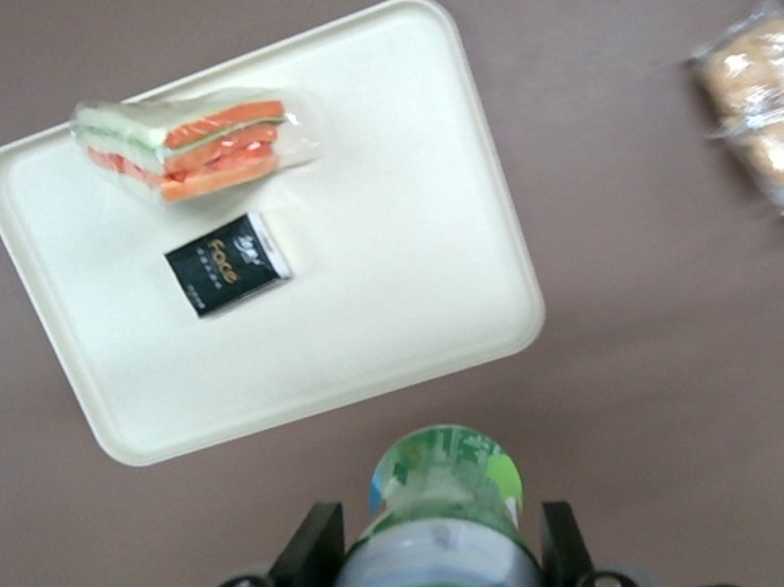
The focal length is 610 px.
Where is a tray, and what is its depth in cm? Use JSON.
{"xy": [411, 288], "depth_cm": 46.4}
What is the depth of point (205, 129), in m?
0.381
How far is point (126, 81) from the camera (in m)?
0.445
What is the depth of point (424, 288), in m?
0.464
